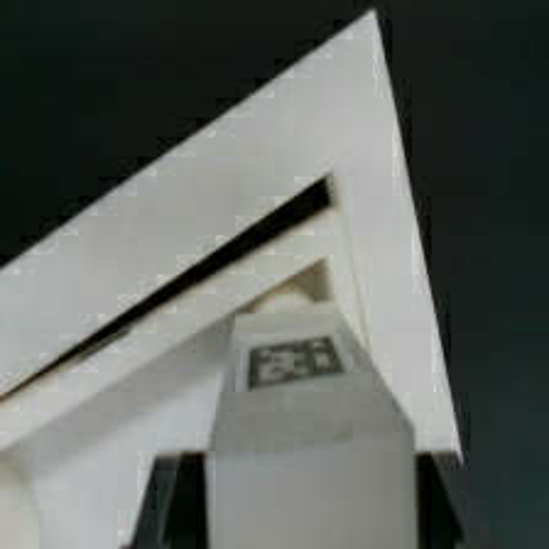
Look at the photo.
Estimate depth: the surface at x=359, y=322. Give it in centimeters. 11.5 centimeters
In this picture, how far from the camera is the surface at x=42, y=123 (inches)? 5.4 inches
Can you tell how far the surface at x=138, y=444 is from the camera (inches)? 5.6 inches
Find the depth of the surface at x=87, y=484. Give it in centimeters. 14.5 centimeters
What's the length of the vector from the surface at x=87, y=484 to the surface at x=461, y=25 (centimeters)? 16.3 centimeters
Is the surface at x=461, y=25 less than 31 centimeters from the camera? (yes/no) Yes
